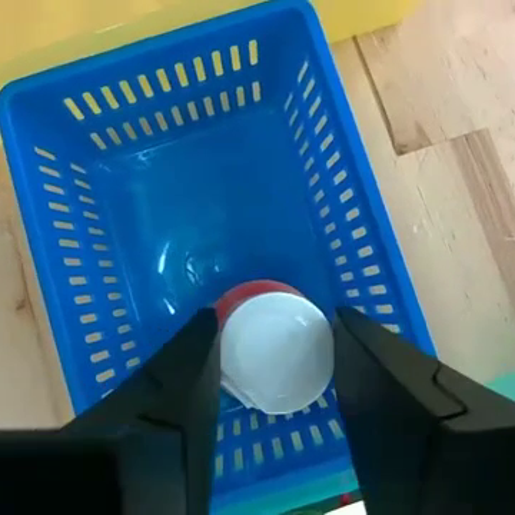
whats the distance gripper tips -> the white cap seen at x=276, y=335
[millimeters] 9 mm
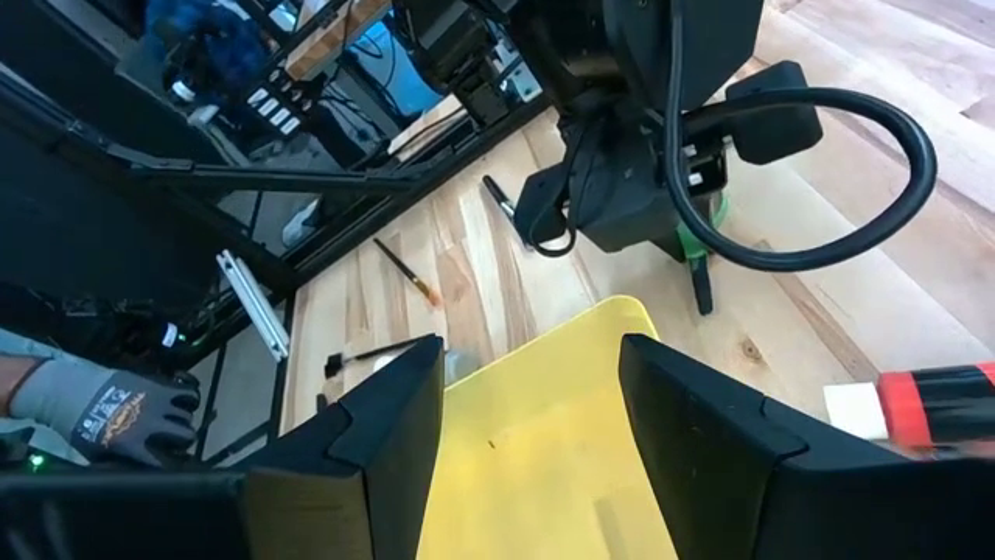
whats the distance gripper tips -> the white cap seen at x=855, y=411
[millimeters] 211 mm
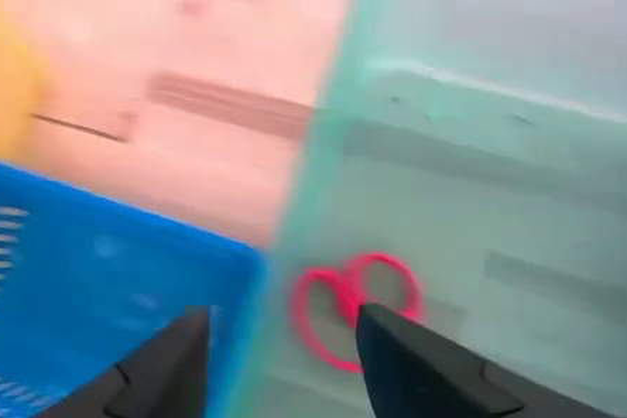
whats the distance gripper tips -> the scissors seen at x=345, y=280
[millimeters] 114 mm
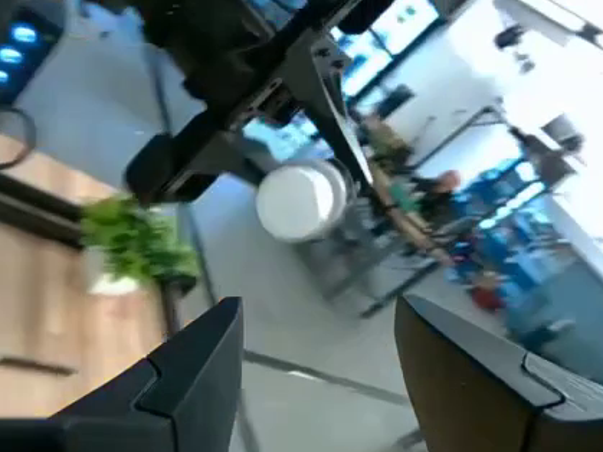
whats the distance gripper tips -> the white cap seen at x=295, y=196
[millimeters] 92 mm
